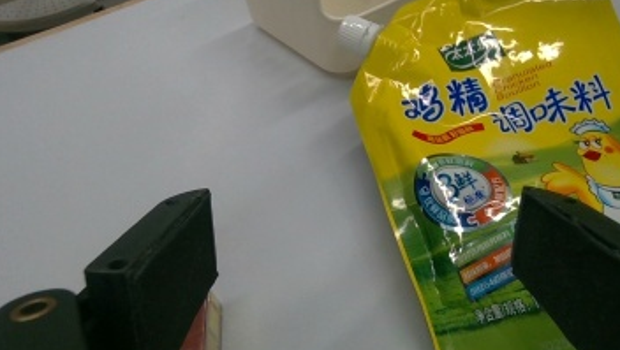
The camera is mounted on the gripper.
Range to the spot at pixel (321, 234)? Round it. About 0.20 metres
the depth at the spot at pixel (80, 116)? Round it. About 0.29 metres
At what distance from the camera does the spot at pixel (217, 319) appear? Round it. About 0.17 metres
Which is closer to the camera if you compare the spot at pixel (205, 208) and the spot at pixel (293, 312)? The spot at pixel (205, 208)
